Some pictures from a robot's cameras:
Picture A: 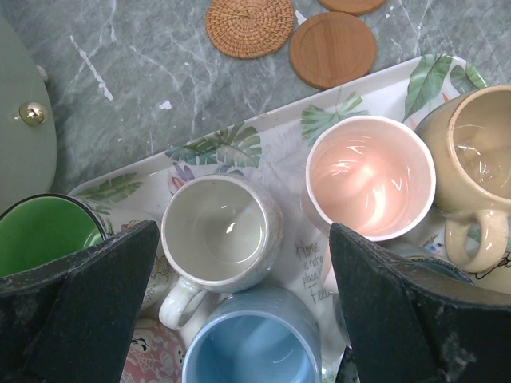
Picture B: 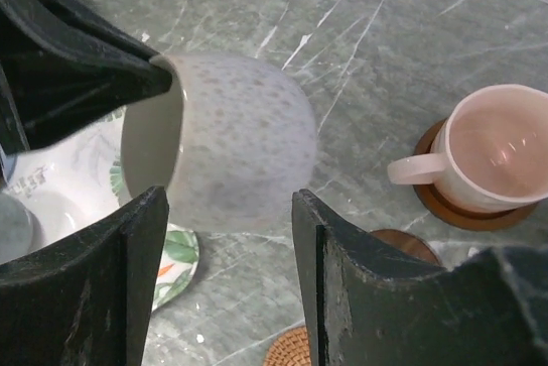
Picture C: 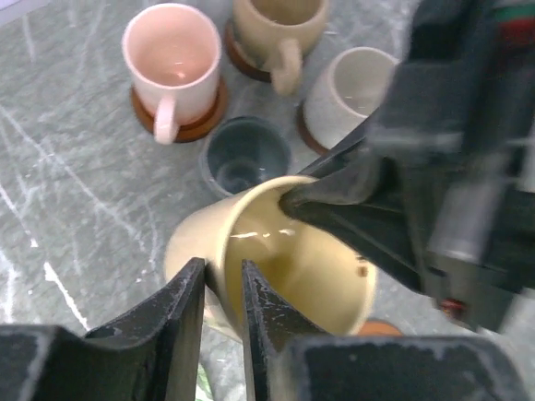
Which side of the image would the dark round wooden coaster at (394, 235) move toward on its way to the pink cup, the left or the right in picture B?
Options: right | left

right

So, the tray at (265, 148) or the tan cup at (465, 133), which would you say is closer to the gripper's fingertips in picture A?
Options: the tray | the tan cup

the tray

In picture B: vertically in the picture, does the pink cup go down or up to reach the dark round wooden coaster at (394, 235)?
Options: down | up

down

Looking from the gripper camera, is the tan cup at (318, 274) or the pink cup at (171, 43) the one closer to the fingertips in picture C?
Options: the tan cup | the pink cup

the tan cup

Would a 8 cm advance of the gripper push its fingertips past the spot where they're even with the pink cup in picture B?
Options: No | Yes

No

